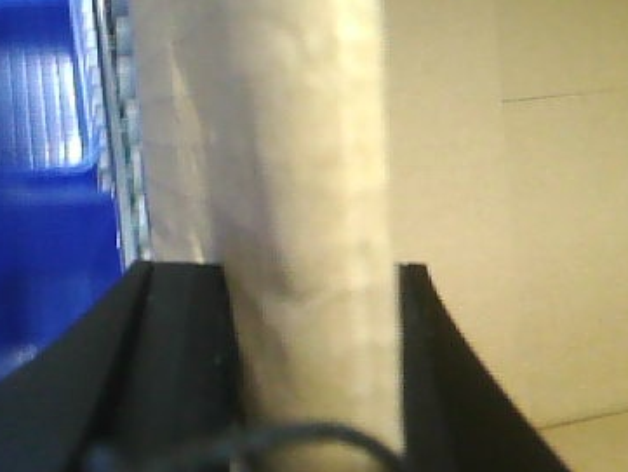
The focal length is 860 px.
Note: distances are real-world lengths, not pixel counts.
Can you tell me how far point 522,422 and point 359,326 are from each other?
0.065ft

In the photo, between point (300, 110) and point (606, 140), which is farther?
point (606, 140)

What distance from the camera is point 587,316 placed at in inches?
14.11

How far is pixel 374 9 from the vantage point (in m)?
0.075

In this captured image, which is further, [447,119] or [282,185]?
[447,119]

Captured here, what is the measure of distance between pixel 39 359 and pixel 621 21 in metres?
0.319

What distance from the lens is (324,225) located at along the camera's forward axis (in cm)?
8.2

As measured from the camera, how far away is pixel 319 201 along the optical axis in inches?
3.20

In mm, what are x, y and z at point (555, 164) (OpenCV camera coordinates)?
(94, -28, 343)

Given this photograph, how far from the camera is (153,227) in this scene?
206 mm

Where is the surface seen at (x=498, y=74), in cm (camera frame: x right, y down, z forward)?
(7.1, -6.3, 33.5)

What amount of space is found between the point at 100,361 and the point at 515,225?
27.5 centimetres

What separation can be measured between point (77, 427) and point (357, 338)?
0.026 m

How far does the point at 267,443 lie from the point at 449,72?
0.838 ft

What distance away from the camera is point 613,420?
36.5 centimetres

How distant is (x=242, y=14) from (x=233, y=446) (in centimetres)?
4.3

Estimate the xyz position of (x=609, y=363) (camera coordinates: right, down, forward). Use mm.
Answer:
(117, 49, 364)

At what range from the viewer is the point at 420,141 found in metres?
0.331

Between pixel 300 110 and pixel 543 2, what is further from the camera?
pixel 543 2

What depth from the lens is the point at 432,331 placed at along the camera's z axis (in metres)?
0.102

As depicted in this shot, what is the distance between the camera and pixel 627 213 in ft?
1.173
